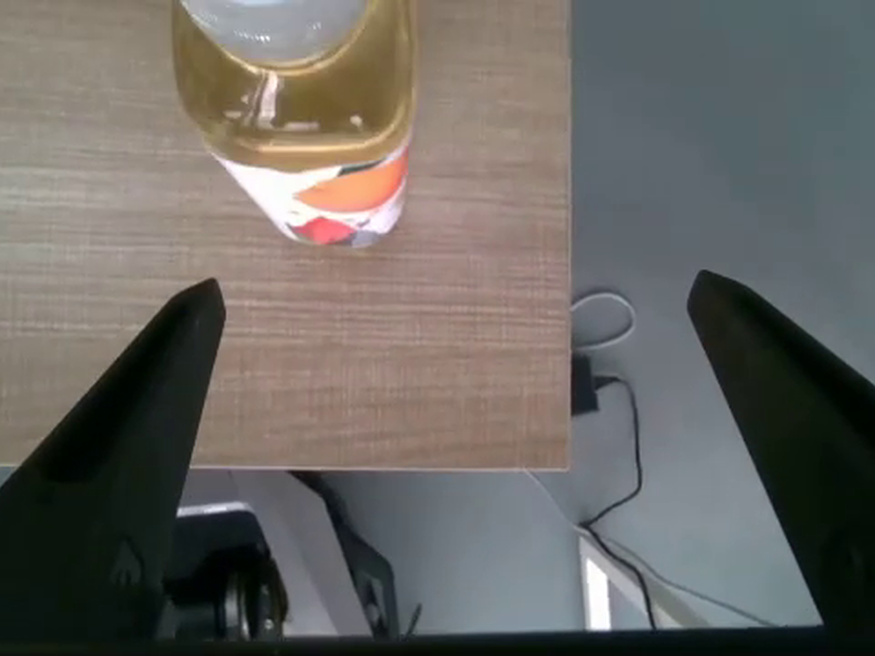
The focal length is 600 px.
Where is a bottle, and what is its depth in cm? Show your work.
Pixel: (296, 110)
Edges: (195, 123), (411, 123)
Apparent size = 411 − 195 = 216 px
Physical size ≈ 5.5 cm
Distance from the camera = focal length × physical size / apparent size = 600 × 5.5 / 216 = 15.3 cm
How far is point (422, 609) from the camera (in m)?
0.992
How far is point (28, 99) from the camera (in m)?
0.291
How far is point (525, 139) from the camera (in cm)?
30.0
